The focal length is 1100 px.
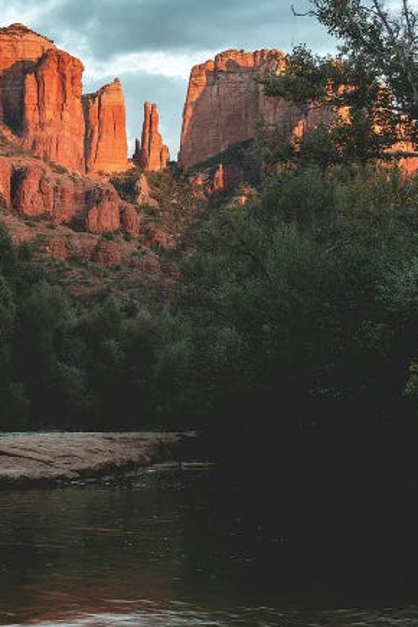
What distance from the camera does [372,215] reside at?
47314mm

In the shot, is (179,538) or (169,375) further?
(169,375)

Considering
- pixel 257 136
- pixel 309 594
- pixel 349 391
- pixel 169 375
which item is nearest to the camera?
pixel 309 594

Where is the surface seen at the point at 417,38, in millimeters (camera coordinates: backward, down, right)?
(-34422, -8302, 6281)

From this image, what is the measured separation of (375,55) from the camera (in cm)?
3445

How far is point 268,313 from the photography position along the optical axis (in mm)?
42009

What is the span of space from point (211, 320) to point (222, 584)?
123 ft

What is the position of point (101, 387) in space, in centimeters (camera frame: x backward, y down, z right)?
(-7083, 473, -692)

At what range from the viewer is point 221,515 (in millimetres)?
26676

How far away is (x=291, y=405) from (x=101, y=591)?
87.3 feet

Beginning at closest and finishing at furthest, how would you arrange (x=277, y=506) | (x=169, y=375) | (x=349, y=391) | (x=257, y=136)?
(x=277, y=506) < (x=349, y=391) < (x=257, y=136) < (x=169, y=375)

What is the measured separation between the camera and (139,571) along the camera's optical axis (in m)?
18.2

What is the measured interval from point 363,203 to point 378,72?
56.7 feet

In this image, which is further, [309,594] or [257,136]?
[257,136]

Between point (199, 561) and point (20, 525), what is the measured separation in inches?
233

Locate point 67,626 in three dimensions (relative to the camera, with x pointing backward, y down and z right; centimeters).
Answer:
(-1361, 393, -178)

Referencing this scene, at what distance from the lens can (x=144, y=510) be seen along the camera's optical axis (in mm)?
27190

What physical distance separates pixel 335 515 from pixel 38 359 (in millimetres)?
42480

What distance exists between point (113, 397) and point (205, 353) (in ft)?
75.1

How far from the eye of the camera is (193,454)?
4860cm

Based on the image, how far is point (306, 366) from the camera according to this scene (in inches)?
1535

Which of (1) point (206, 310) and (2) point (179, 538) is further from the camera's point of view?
(1) point (206, 310)

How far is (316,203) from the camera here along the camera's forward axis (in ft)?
170
